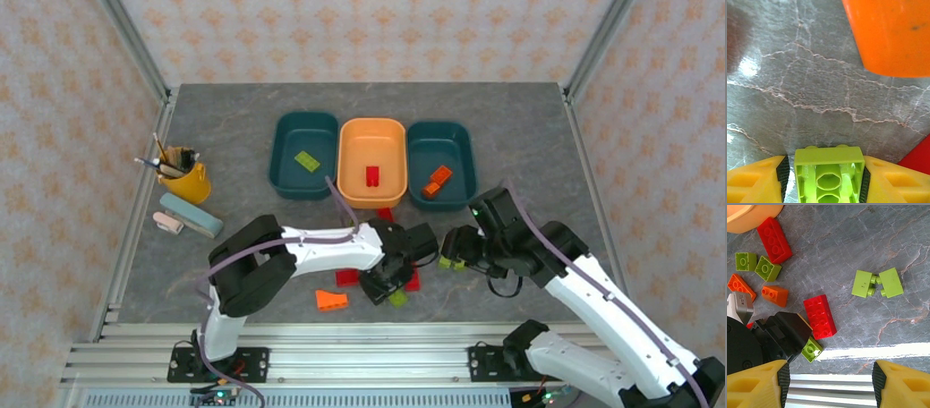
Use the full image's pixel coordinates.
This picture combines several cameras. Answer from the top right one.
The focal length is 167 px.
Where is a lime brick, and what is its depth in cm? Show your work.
Position in the image: (829, 169)
Edges: (795, 174), (862, 174)
Span in pixels = 862 - 795 = 67 px
Physical span: about 3.2 cm
Distance = focal length * physical span / span in pixels = 167 * 3.2 / 67 = 8.0 cm
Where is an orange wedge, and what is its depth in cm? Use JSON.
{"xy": [902, 38], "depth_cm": 4.3}
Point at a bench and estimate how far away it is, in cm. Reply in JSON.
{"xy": [813, 93], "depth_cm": 7.2}
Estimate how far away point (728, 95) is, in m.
0.071
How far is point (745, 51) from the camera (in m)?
0.063
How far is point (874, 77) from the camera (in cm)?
7.0
